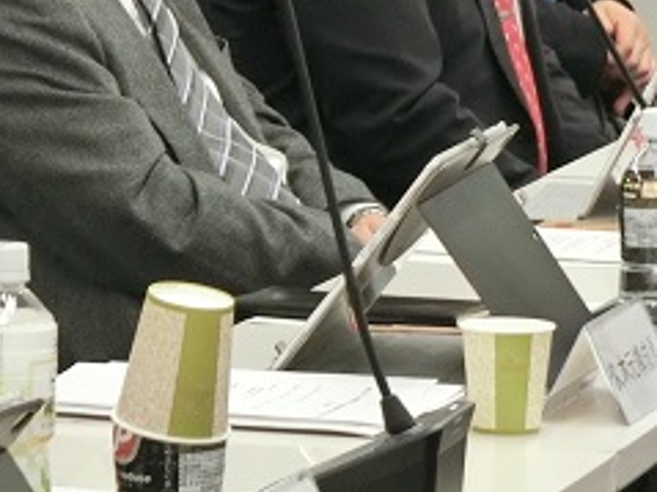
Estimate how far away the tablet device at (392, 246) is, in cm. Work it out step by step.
Endpoints: (491, 128), (306, 368)
Real size ≈ 23.7 cm
Size in the image = √((491 - 306)² + (368 - 128)²) = 303 px
Focal length ≈ 6340 px
Distance = focal length · real size / size in the image = 6340 · 23.7 / 303 = 495.9 cm
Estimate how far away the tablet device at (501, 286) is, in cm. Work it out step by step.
Endpoints: (439, 190), (559, 372)
Real size ≈ 16.7 cm
Size in the image = √((559 - 439)² + (372 - 190)²) = 218 px
Distance = focal length · real size / size in the image = 6340 · 16.7 / 218 = 485.7 cm
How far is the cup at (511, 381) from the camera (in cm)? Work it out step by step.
Endpoints: (506, 316), (506, 434)
Real size ≈ 8.5 cm
Size in the image = 434 - 316 = 118 px
Distance = focal length · real size / size in the image = 6340 · 8.5 / 118 = 456.7 cm
